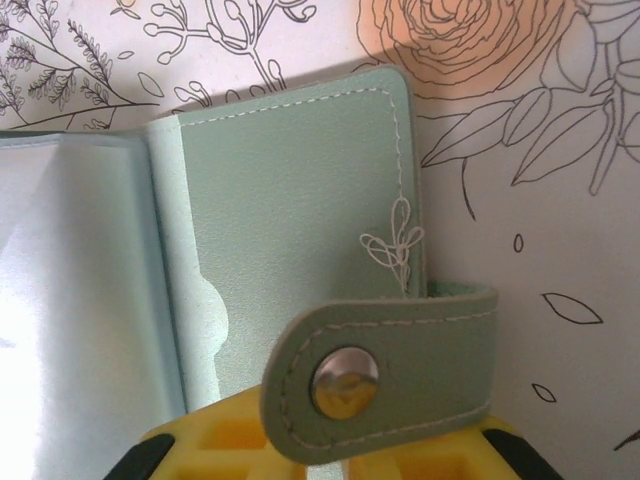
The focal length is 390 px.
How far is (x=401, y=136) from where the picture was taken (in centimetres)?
7.1

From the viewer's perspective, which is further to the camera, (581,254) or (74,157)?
(74,157)

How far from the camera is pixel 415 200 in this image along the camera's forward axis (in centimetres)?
7.2

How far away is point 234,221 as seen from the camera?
0.09 meters

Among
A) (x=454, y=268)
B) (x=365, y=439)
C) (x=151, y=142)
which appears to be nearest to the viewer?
(x=365, y=439)

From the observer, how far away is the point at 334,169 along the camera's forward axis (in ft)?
0.26

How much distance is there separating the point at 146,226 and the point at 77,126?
0.167 feet

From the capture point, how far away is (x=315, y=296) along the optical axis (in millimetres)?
85

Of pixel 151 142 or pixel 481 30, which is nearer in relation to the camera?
pixel 481 30

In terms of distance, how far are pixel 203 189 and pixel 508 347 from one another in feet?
0.25

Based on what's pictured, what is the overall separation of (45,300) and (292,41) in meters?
0.09

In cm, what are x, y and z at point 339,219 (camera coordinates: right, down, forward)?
(0.3, -0.4, 8.0)

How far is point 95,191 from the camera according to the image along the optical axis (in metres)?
0.10

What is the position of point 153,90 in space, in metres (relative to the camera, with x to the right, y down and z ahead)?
(-0.047, -0.042, 0.108)

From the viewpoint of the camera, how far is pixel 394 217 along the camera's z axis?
7.4 cm

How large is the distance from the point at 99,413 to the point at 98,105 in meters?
0.09

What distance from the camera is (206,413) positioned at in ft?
0.23
